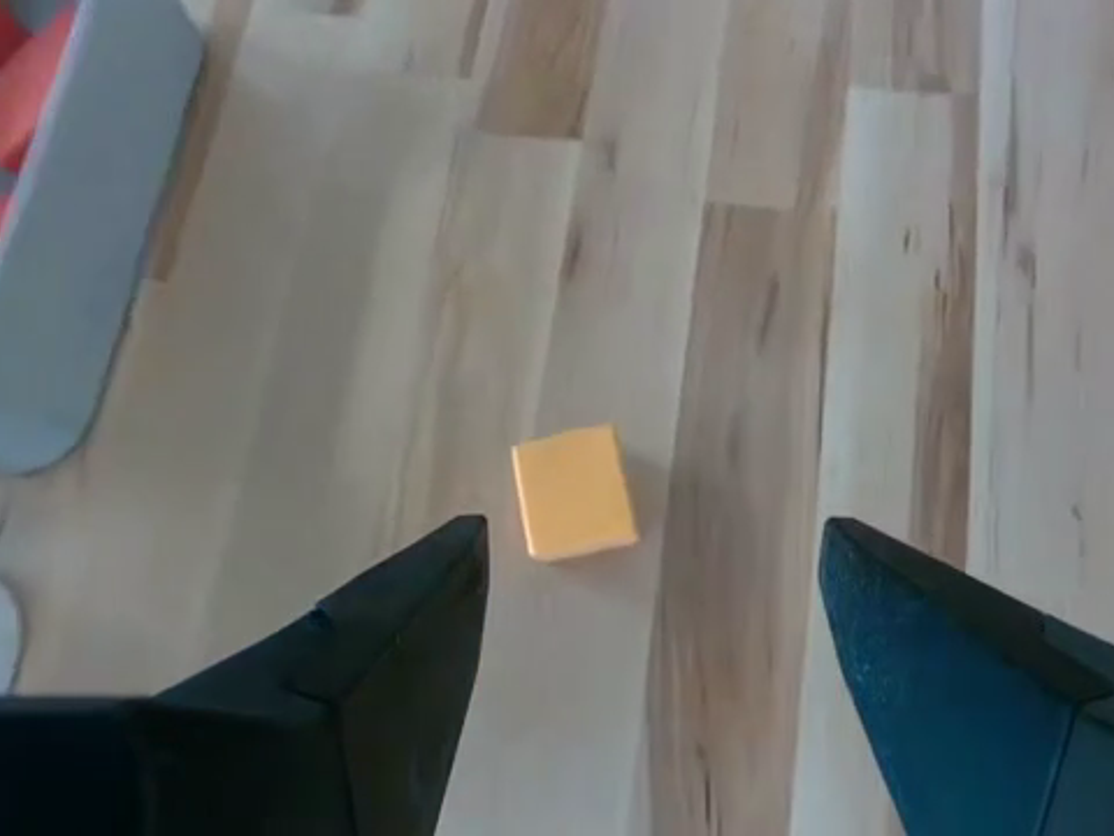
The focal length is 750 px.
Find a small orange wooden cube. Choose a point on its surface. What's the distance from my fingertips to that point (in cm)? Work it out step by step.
Where the fingertips would meet: at (669, 556), depth ≈ 11.0 cm
Small orange wooden cube: at (572, 472), depth ≈ 19.9 cm
Forward = object depth − fingertip depth = 19.9 − 11.0 = 8.9 cm
Right of the fingertips ≈ -1.7 cm
Down from the fingertips ≈ -0.7 cm
Straight-line distance = √(forward² + right² + down²) = √(8.9² + (-1.7)² + (-0.7)²) = 9.1 cm
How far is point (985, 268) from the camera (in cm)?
23.4
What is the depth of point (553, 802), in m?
0.205
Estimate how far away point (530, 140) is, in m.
0.256
